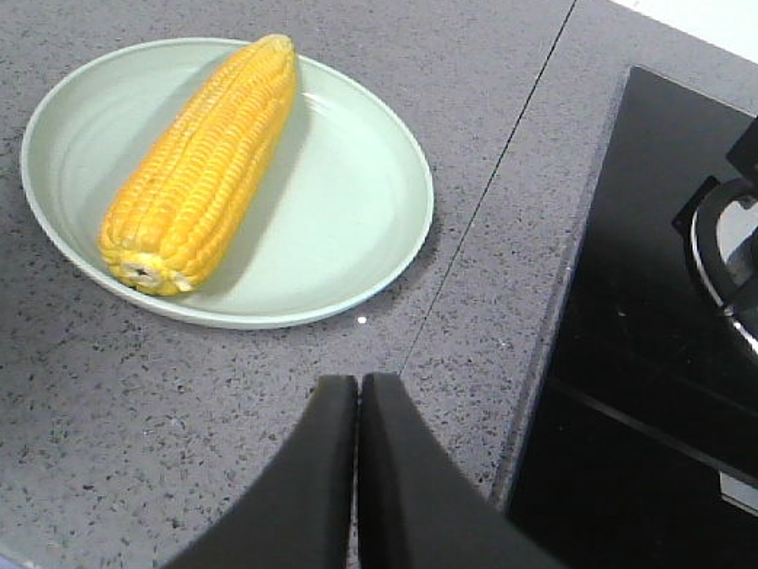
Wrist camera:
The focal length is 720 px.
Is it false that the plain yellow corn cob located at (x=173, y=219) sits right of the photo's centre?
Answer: yes
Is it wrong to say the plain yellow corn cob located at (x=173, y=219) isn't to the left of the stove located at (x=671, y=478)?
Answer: yes
